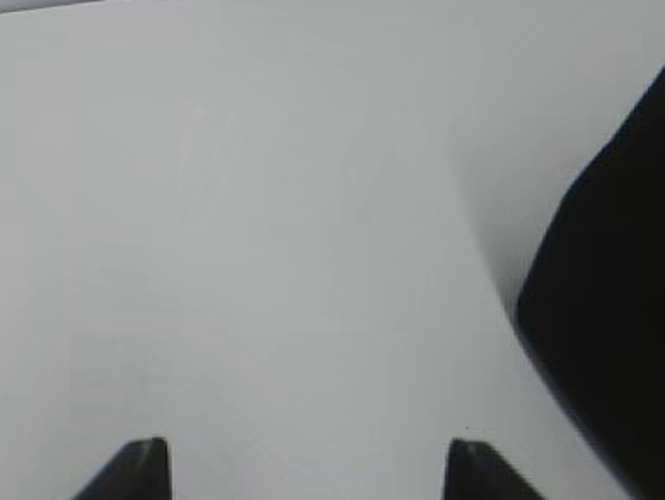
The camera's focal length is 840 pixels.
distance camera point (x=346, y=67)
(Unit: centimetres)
About 60.2 cm.

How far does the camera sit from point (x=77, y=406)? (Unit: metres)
About 0.433 m.

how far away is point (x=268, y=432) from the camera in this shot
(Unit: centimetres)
About 42.5 cm.

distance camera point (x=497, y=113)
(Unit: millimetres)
About 571 mm.

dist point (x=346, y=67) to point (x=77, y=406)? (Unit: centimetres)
About 30.7 cm.

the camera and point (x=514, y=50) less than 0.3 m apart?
No.

